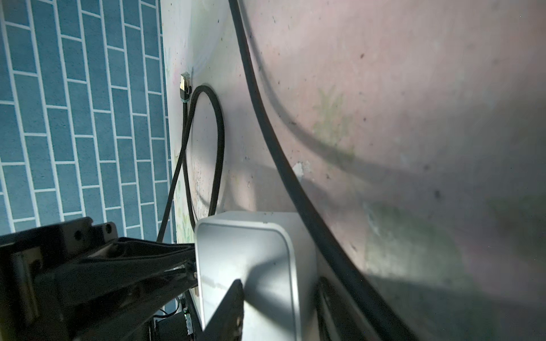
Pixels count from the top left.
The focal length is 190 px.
<question>Say whether I should move up or down, in my camera's view, to point at the white switch @ x=245, y=253.</question>
<answer>Up in the wrist-cam view.</answer>
<question>how far is the white switch @ x=245, y=253 in front of gripper along the direction its pointing</question>
<answer>Approx. 0.6 cm.</answer>
<question>how much to nudge the hand left or right for the white switch @ x=245, y=253</question>
<answer>1.4 cm to the left, approximately.</answer>
